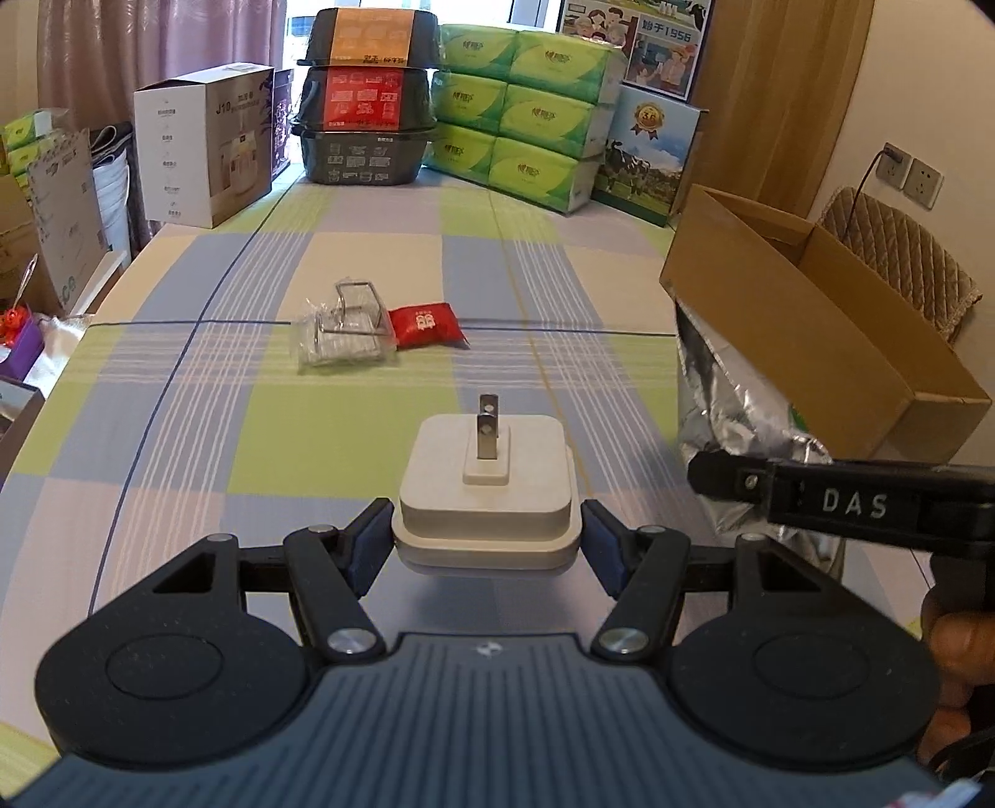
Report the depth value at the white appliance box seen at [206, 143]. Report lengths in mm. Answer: approximately 385 mm
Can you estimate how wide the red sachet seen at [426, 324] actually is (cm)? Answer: approximately 3.5 cm
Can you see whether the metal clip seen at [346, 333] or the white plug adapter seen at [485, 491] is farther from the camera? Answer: the metal clip
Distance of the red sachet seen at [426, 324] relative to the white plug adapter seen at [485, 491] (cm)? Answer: approximately 24.8 cm
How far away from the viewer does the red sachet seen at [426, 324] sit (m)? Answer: approximately 0.359 m
